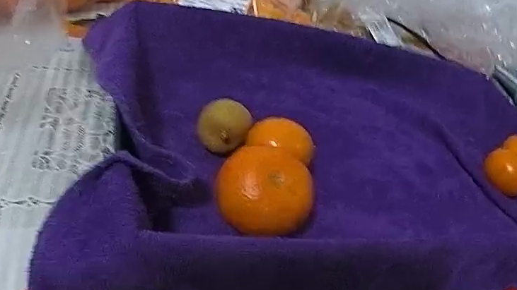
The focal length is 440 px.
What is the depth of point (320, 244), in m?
0.150
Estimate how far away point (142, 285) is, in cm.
13.4
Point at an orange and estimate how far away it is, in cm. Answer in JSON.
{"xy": [264, 191], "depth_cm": 16.8}
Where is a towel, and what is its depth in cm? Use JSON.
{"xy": [409, 226], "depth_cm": 22.1}
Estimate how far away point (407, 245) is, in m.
0.161
